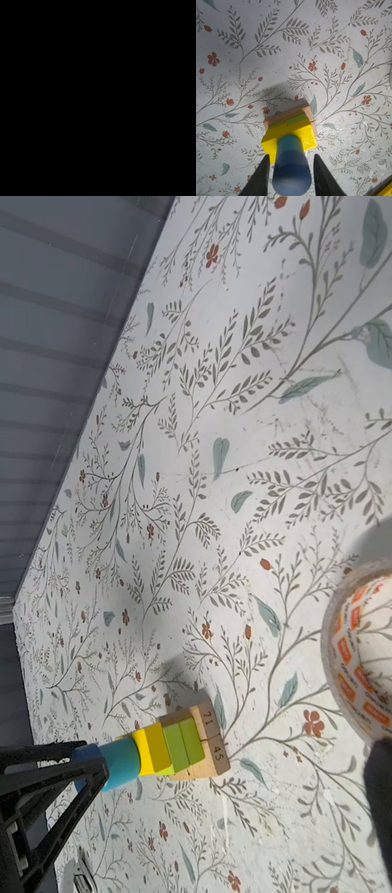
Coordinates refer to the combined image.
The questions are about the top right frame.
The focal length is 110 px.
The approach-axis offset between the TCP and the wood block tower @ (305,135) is 33 mm.
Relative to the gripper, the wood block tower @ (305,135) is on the right.
